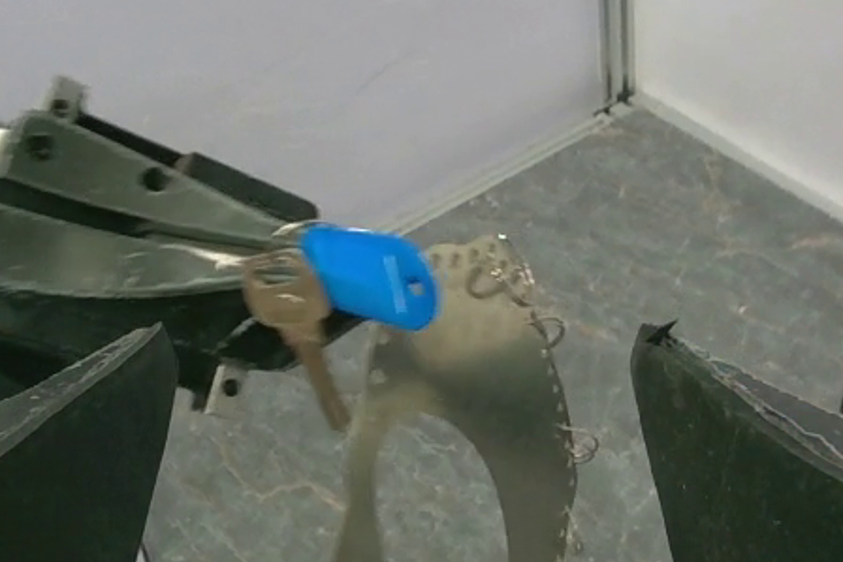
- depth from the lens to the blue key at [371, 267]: 180mm.
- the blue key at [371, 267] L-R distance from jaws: Left by 7mm.
